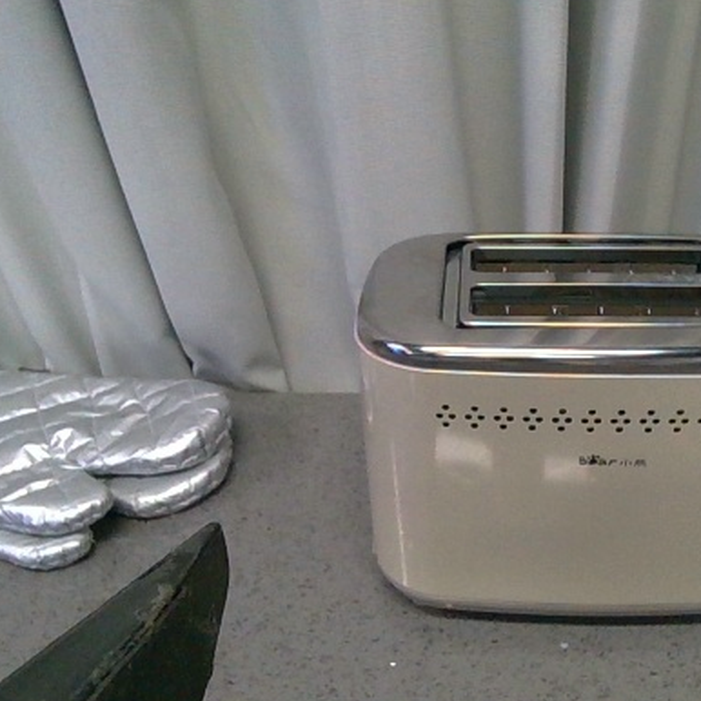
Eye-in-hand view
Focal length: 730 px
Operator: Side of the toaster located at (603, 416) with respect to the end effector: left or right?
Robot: I'm going with right.
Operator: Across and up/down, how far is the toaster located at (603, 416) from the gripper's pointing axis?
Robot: It's 6.0 cm right and 10.9 cm down in the gripper's frame.
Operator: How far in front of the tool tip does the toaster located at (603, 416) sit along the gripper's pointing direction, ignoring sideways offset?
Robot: Approximately 20.1 cm.
